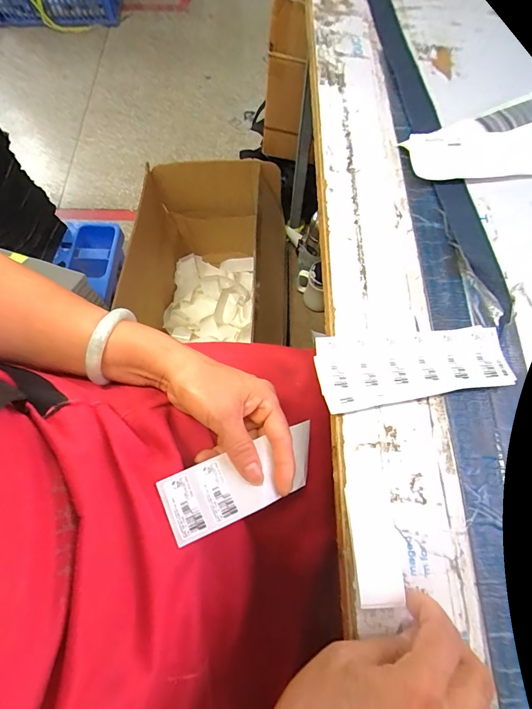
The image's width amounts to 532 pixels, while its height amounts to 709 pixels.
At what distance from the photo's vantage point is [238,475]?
292 mm

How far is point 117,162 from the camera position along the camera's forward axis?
4.541ft

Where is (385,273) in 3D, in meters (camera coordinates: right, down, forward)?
(0.116, -0.079, 0.352)

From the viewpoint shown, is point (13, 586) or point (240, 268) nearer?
point (13, 586)

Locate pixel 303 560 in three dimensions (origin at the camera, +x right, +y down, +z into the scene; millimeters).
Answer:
(37, 205, 361)

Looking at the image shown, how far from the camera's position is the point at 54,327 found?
0.30m

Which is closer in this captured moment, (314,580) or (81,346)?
(81,346)

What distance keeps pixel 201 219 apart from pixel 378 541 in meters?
0.98

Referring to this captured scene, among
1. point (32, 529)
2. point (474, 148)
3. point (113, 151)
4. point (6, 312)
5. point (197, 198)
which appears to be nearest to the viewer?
point (32, 529)

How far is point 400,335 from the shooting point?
321 millimetres

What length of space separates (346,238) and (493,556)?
297mm

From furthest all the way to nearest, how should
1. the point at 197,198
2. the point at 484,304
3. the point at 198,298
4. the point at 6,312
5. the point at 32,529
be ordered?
the point at 198,298 > the point at 197,198 > the point at 484,304 > the point at 6,312 > the point at 32,529

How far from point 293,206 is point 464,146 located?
0.65 meters

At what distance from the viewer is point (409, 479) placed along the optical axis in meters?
0.28

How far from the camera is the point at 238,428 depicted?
28.2 centimetres

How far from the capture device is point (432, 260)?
0.36m

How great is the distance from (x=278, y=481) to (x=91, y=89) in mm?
1943

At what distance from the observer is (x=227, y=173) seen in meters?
0.89

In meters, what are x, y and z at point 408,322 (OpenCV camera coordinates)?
(0.131, -0.029, 0.332)

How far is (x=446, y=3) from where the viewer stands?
55.0cm

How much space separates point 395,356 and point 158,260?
38.08 inches

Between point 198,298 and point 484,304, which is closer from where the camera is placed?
point 484,304

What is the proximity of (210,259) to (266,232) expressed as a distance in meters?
0.28
